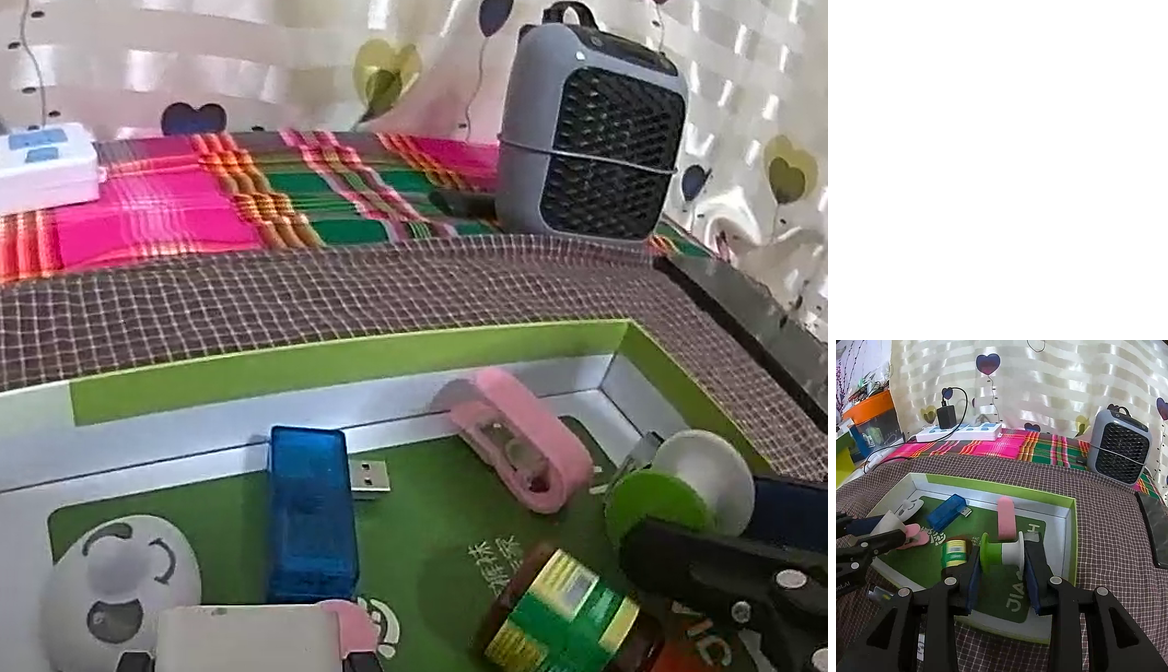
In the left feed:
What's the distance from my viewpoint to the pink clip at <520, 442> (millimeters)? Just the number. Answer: 200
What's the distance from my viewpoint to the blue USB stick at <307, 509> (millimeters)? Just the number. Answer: 161
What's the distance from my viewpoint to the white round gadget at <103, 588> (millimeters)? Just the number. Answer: 122
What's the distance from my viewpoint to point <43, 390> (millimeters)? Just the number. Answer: 152
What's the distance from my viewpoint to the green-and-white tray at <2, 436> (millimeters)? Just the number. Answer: 151
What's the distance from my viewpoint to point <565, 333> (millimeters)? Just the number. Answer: 239
